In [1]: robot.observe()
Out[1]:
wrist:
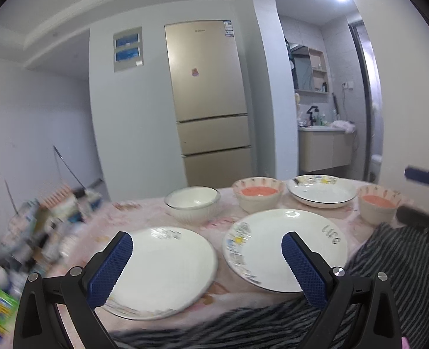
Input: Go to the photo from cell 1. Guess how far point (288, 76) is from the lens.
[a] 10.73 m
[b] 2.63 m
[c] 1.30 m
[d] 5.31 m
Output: [c] 1.30 m
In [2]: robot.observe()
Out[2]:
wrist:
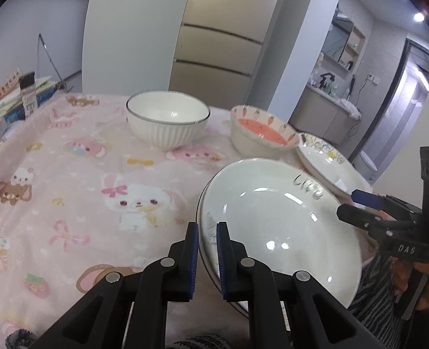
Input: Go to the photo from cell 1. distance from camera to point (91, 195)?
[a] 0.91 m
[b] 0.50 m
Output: [b] 0.50 m
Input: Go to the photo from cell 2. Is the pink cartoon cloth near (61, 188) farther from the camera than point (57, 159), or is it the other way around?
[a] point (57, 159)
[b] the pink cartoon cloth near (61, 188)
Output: [a] point (57, 159)
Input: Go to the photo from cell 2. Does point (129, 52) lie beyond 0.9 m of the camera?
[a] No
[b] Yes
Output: [b] Yes
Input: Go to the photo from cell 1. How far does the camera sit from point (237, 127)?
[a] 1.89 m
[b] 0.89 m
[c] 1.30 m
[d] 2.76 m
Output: [c] 1.30 m
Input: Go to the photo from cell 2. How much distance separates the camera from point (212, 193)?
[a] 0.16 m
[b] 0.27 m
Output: [a] 0.16 m
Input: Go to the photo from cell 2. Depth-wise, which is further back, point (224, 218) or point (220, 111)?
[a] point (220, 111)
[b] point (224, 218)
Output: [a] point (220, 111)
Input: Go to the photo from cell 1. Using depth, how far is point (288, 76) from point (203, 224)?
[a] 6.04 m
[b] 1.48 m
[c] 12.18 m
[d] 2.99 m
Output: [b] 1.48 m
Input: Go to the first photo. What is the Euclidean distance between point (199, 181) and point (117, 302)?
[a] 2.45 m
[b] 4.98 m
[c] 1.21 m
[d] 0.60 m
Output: [c] 1.21 m
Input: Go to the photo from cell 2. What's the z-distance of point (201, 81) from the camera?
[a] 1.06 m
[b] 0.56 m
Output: [a] 1.06 m
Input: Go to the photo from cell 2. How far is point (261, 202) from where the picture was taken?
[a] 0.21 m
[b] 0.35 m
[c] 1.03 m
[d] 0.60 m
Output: [a] 0.21 m
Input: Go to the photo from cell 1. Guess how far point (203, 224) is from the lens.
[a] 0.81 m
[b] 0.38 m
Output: [b] 0.38 m
